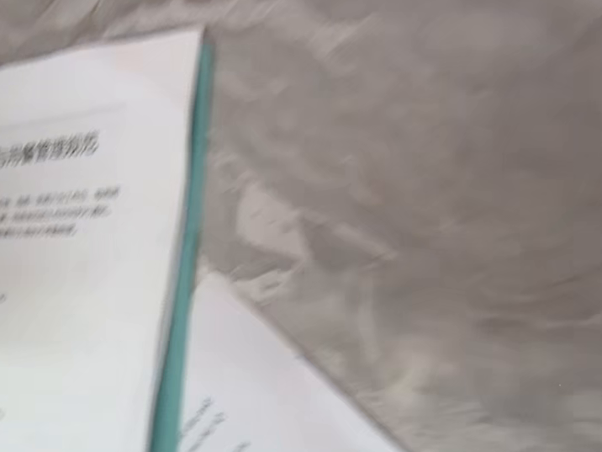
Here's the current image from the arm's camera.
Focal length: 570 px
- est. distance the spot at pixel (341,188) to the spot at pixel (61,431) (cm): 14.0
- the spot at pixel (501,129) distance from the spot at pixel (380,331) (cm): 6.9
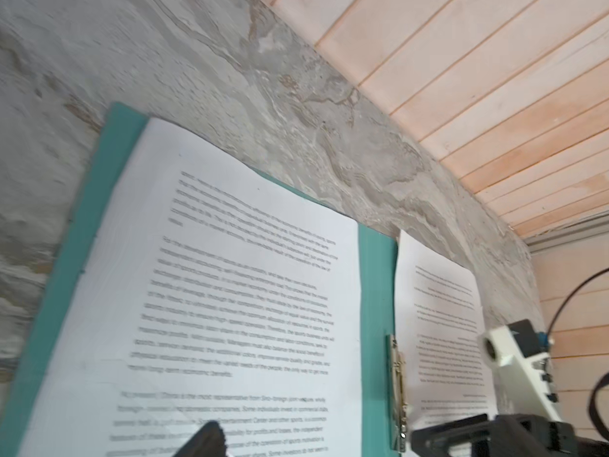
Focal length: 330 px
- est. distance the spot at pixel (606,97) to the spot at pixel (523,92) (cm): 12.9
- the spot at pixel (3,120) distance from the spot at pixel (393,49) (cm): 37.7
